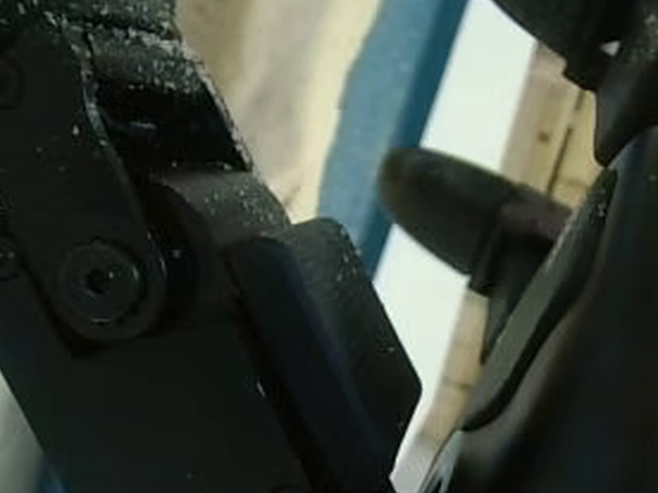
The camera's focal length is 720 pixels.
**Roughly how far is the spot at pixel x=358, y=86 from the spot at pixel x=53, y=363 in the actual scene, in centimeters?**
I'd say 21 cm.

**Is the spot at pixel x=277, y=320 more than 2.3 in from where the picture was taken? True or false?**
true

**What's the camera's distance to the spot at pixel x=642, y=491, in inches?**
Looks like 2 in.

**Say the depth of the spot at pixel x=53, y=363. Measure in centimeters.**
Roughly 8 cm.

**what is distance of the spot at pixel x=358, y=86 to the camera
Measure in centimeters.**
Estimated at 27 cm.

